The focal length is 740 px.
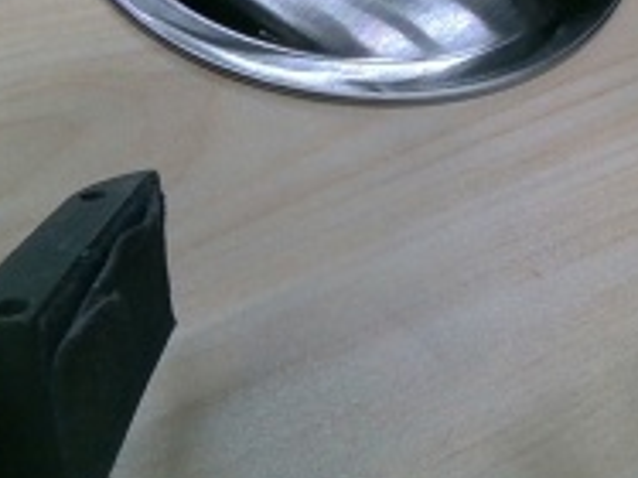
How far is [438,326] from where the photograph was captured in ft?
0.440

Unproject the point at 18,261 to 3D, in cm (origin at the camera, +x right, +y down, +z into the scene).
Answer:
(-3.0, 0.2, 7.6)

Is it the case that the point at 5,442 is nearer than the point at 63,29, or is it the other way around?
the point at 5,442

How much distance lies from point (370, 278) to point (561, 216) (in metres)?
0.041

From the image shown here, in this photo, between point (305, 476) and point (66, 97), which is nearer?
point (305, 476)

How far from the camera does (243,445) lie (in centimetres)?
12.3

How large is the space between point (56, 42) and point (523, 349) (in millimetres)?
114

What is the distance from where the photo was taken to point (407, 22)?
162mm

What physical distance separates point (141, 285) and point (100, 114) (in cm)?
7.1

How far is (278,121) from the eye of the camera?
0.152 m

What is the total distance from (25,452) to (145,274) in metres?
0.027

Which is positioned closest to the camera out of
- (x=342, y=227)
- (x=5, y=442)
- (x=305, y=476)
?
(x=5, y=442)

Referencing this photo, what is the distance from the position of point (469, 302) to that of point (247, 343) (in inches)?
1.60

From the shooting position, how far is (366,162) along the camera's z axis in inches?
5.86

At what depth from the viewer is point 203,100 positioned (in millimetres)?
153

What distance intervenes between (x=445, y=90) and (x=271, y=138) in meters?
0.039

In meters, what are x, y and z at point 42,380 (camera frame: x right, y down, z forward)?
(-0.024, 0.012, 0.067)

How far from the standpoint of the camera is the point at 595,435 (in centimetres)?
12.7

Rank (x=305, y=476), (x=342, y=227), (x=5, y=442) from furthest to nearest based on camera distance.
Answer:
(x=342, y=227), (x=305, y=476), (x=5, y=442)

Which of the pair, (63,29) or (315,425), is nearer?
(315,425)

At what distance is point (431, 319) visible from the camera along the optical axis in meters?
0.135

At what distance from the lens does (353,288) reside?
136 mm

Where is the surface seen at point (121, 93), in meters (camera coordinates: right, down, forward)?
(-0.041, -0.030, 0.152)
